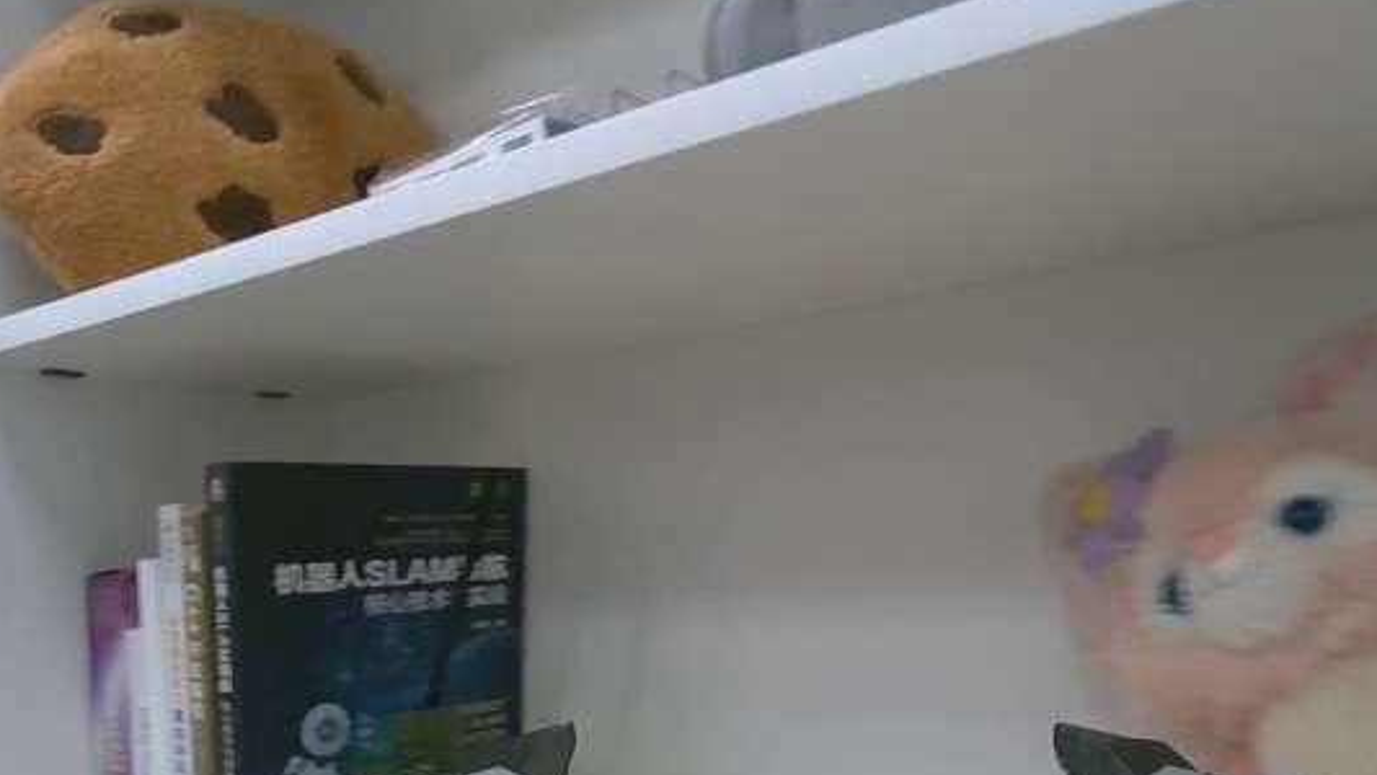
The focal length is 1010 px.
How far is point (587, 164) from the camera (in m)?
0.34
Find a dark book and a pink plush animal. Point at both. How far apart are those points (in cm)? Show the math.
Dark book: at (362, 579), depth ≈ 58.2 cm
Pink plush animal: at (1300, 592), depth ≈ 35.3 cm
Offset in the image plane ≈ 42.2 cm
Depth offset = 58.2 - 35.3 = 22.9 cm
Distance = √(offset in the image plane² + depth offset²) = √(42.2² + 22.9²) = 48.0 cm
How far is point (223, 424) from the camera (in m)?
0.69
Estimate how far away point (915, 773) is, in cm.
53.4
